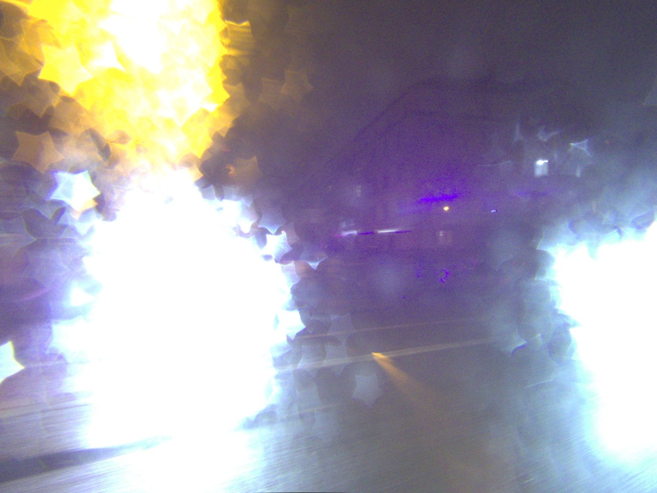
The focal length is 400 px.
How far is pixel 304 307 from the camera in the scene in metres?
12.1

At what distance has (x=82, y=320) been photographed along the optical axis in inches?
382

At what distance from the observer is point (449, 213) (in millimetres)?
36951

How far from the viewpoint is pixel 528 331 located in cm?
773

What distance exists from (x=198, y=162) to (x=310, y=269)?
36.4 feet

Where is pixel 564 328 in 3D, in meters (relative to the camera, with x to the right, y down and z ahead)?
(4.52, 1.52, 8.03)

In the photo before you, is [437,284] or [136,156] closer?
[437,284]

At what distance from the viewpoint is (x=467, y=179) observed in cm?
3750

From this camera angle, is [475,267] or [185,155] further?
[185,155]

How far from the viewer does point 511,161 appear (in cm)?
3886

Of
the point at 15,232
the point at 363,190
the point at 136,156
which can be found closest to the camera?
the point at 15,232

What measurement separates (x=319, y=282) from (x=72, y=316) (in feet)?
33.9

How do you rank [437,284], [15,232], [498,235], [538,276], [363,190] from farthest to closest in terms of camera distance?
[363,190] > [498,235] > [538,276] > [437,284] > [15,232]

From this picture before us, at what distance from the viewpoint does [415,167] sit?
1424 inches

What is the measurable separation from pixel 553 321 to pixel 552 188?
31.9 m

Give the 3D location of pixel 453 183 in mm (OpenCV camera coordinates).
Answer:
(11254, -5507, 37235)

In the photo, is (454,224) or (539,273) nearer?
(539,273)

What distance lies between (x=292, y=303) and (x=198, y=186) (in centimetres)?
1536

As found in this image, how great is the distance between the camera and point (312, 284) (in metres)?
18.2

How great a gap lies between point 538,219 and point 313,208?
92.3 feet

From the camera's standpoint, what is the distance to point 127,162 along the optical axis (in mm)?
24205

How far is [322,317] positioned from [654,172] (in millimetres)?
19435

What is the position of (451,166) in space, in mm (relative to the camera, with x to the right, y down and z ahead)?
(11083, -6952, 37404)
